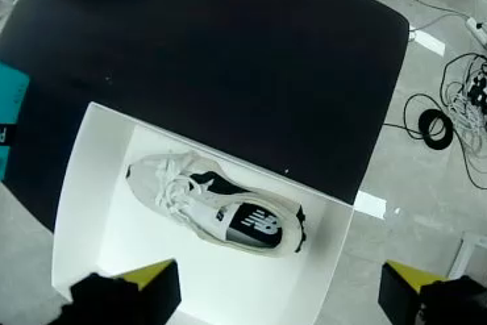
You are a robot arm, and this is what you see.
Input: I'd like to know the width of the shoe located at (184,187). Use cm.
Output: roughly 8.9 centimeters
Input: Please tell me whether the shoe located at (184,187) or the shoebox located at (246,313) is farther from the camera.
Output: The shoebox, I'd say.
